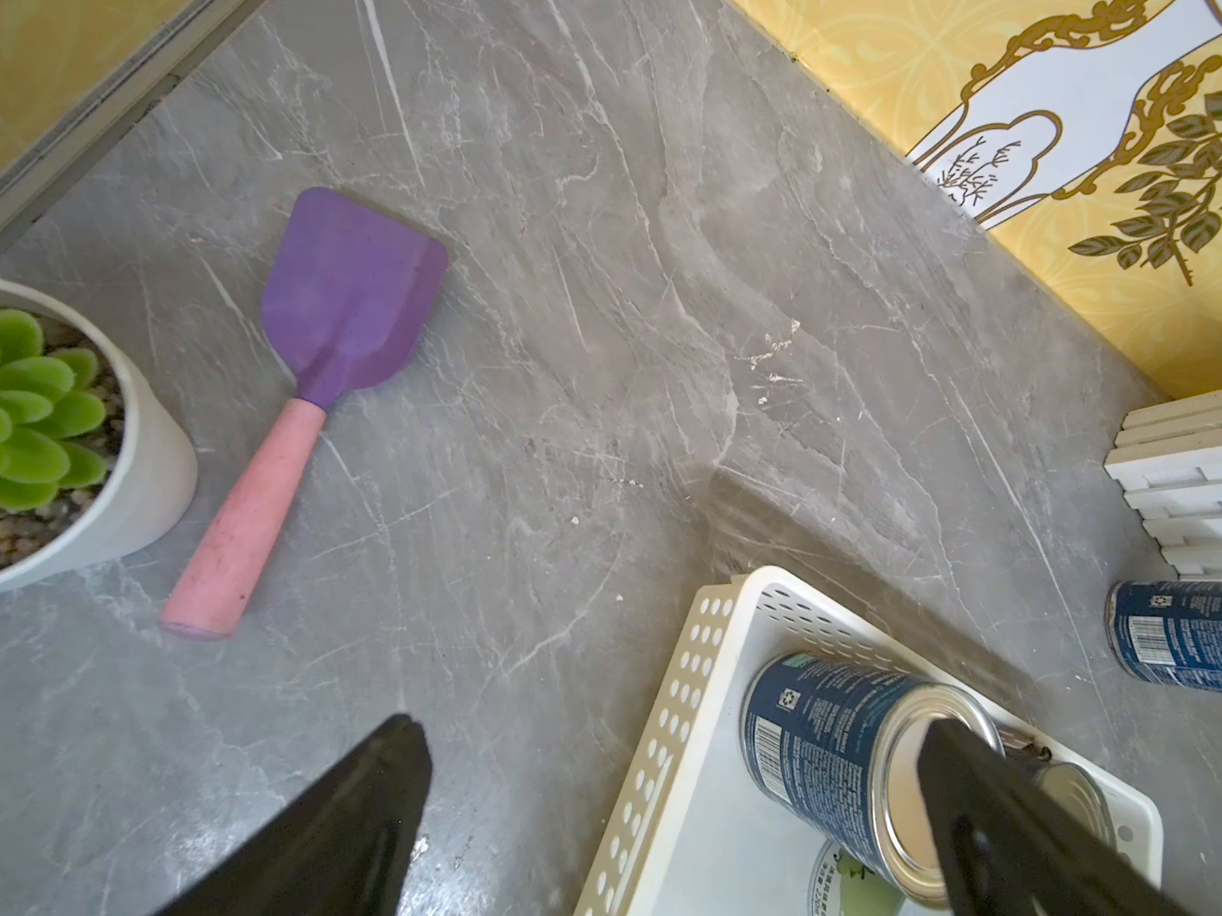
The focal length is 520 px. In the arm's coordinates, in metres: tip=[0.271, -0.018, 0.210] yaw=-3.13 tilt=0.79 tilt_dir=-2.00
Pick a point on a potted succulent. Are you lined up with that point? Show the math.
Potted succulent: at (53, 454)
Spot straight below the gripper: (513, 636)
Gap right in the picture ~ -0.143 m
Gap up in the picture ~ 0.060 m
Picture right, in the arm's axes = (cos(yaw), sin(yaw)) = (cos(-3.13), sin(-3.13)) = (-1.000, -0.012)
Picture up, in the arm's axes = (-sin(yaw), cos(yaw)) = (0.012, -1.000)
Move = gap right * picture right + gap up * picture up = -0.143 * (-1.000, -0.012) + 0.060 * (0.012, -1.000) = (0.144, -0.058) m
Target = tip + move = (0.271, -0.018) + (0.144, -0.058) = (0.415, -0.076) m
Length of the move = sqrt(0.144**2 + (-0.058)**2) = 0.155 m
Lined up (within 0.02 m)? 0.155 >= 0.02, so no
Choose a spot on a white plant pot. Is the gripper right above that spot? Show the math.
White plant pot: at (146, 493)
Spot straight below the gripper: (513, 636)
Gap right in the picture ~ -0.137 m
Gap up in the picture ~ 0.056 m
Picture right, in the arm's axes = (cos(yaw), sin(yaw)) = (cos(-3.13), sin(-3.13)) = (-1.000, -0.012)
Picture up, in the arm's axes = (-sin(yaw), cos(yaw)) = (0.012, -1.000)
Move = gap right * picture right + gap up * picture up = -0.137 * (-1.000, -0.012) + 0.056 * (0.012, -1.000) = (0.138, -0.054) m
Target = tip + move = (0.271, -0.018) + (0.138, -0.054) = (0.409, -0.072) m
Length of the move = sqrt(0.138**2 + (-0.054)**2) = 0.148 m
Lined up (within 0.02 m)? 0.148 >= 0.02, so no
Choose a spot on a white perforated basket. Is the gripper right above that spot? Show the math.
White perforated basket: at (705, 855)
Spot straight below the gripper: (513, 636)
Gap right in the picture ~ 0.114 m
Gap up in the picture ~ -0.117 m
Picture right, in the arm's axes = (cos(yaw), sin(yaw)) = (cos(-3.13), sin(-3.13)) = (-1.000, -0.012)
Picture up, in the arm's axes = (-sin(yaw), cos(yaw)) = (0.012, -1.000)
Move = gap right * picture right + gap up * picture up = 0.114 * (-1.000, -0.012) + (-0.117) * (0.012, -1.000) = (-0.115, 0.116) m
Target = tip + move = (0.271, -0.018) + (-0.115, 0.116) = (0.156, 0.098) m
Length of the move = sqrt((-0.115)**2 + 0.116**2) = 0.163 m
Lined up (within 0.02 m)? 0.163 >= 0.02, so no
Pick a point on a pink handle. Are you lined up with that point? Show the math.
Pink handle: at (208, 599)
Spot straight below the gripper: (513, 636)
Gap right in the picture ~ -0.125 m
Gap up in the picture ~ 0.020 m
Picture right, in the arm's axes = (cos(yaw), sin(yaw)) = (cos(-3.13), sin(-3.13)) = (-1.000, -0.012)
Picture up, in the arm's axes = (-sin(yaw), cos(yaw)) = (0.012, -1.000)
Move = gap right * picture right + gap up * picture up = -0.125 * (-1.000, -0.012) + 0.020 * (0.012, -1.000) = (0.125, -0.018) m
Target = tip + move = (0.271, -0.018) + (0.125, -0.018) = (0.396, -0.036) m
Length of the move = sqrt(0.125**2 + (-0.018)**2) = 0.126 m
Lined up (within 0.02 m)? 0.126 >= 0.02, so no
